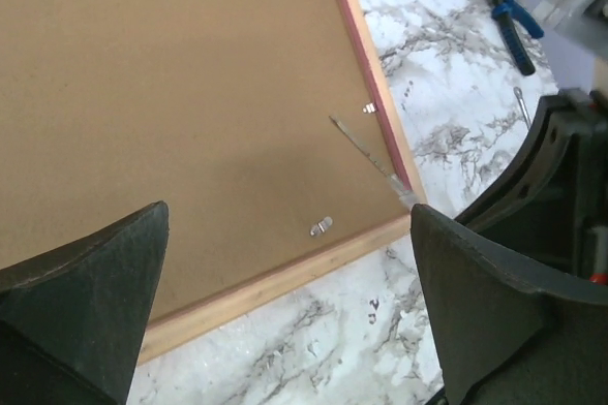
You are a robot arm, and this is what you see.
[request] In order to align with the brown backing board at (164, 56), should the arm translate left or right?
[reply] Left.
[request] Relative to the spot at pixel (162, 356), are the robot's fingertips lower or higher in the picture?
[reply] Higher.
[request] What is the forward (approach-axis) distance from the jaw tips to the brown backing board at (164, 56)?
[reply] About 5.7 in.
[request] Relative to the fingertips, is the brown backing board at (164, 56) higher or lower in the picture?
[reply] Higher.
